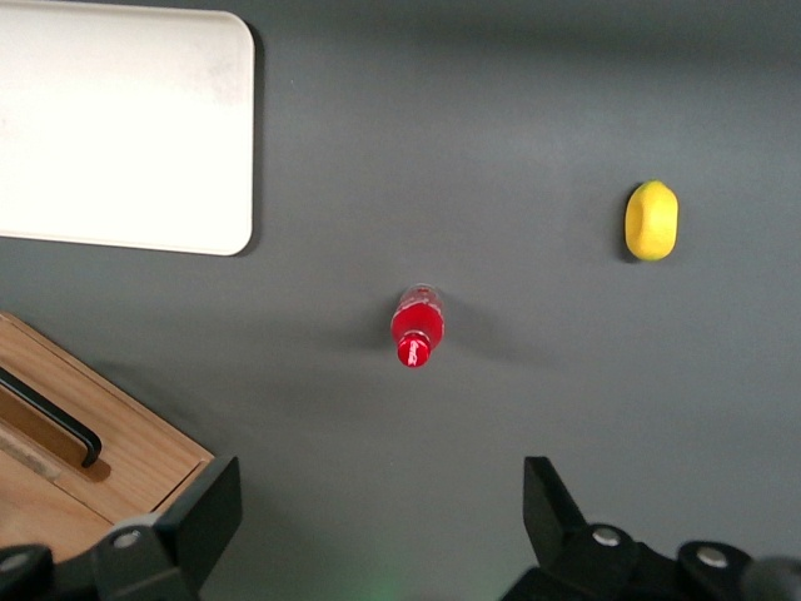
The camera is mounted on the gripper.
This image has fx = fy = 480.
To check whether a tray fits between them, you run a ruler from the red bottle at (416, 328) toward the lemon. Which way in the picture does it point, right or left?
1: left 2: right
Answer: 2: right
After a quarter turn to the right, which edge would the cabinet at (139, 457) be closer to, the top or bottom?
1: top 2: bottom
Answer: 1: top
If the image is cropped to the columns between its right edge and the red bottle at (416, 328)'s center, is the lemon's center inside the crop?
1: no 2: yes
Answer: 2: yes
